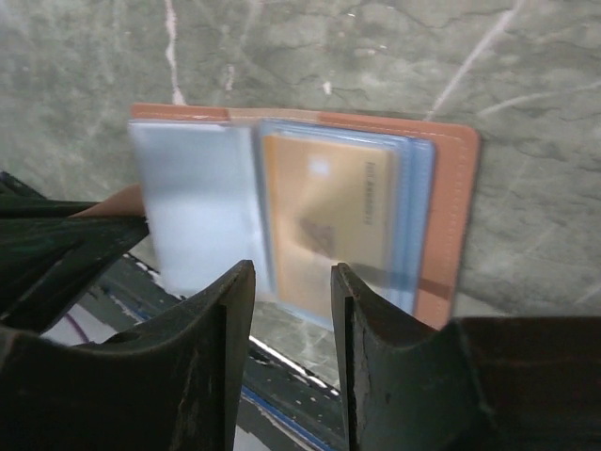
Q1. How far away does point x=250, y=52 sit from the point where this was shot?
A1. Looks like 14.9 centimetres.

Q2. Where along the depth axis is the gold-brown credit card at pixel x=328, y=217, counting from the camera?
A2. 15.2 centimetres or so.

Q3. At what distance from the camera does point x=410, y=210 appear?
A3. 13.4 centimetres.

